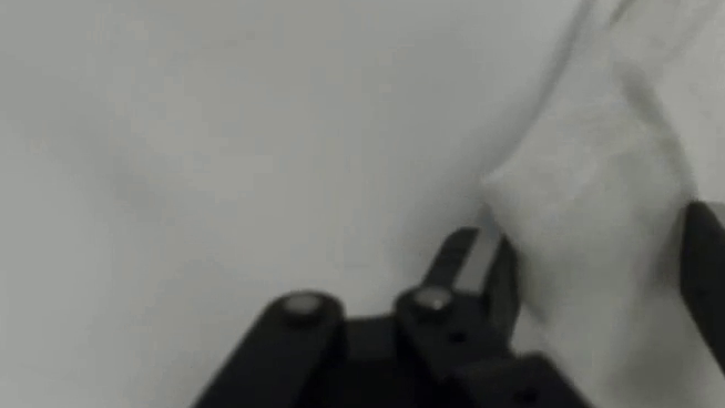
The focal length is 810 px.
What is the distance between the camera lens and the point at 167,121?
0.159m

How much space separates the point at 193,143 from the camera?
0.160 m

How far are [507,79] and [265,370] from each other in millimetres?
82

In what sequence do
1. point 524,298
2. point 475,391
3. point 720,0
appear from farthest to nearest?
point 720,0 → point 524,298 → point 475,391

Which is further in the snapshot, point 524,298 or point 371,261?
point 371,261

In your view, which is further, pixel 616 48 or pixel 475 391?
pixel 616 48

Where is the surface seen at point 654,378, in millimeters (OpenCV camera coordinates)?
(60, 36, 162)

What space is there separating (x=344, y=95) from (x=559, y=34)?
4.5 centimetres

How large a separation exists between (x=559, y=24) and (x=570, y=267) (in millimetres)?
49

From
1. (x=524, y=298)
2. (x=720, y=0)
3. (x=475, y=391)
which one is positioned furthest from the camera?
(x=720, y=0)

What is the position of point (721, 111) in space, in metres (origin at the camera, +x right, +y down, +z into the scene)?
(0.071, -0.018, 0.155)

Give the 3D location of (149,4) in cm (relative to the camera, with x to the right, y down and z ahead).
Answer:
(-3.9, -3.7, 15.5)

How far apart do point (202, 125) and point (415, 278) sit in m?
0.052

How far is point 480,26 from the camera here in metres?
0.160

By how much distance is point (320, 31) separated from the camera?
0.158 m

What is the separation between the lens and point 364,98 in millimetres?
160

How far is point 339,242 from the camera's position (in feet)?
0.539

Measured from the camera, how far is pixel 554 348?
0.343 ft

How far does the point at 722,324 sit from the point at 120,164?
4.48 inches

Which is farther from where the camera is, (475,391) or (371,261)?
(371,261)

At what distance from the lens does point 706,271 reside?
5.73 inches

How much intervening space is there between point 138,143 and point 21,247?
0.029 meters

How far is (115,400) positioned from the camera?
0.167m
